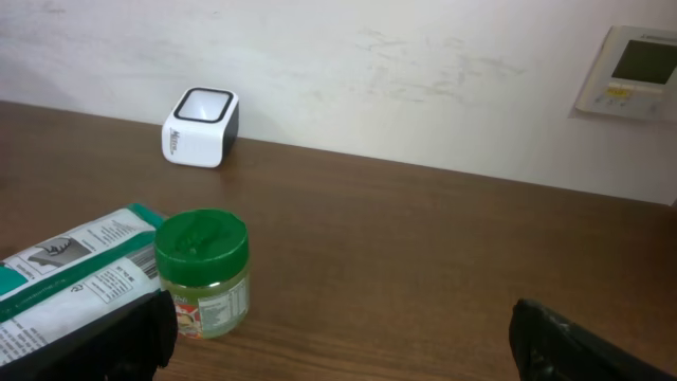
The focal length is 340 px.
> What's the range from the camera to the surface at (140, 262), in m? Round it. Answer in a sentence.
The surface at (140, 262) lies at roughly 0.31 m from the camera.
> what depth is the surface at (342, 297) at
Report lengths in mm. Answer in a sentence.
The surface at (342, 297) lies at roughly 329 mm from the camera.
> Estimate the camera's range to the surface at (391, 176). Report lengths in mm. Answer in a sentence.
The surface at (391, 176) is at a depth of 579 mm.
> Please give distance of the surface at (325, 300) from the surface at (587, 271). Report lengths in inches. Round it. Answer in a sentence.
The distance separating the surface at (325, 300) and the surface at (587, 271) is roughly 13 in.
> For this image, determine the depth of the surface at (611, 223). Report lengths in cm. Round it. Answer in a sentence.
The range from the camera to the surface at (611, 223) is 53 cm.
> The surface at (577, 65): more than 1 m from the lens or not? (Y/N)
N
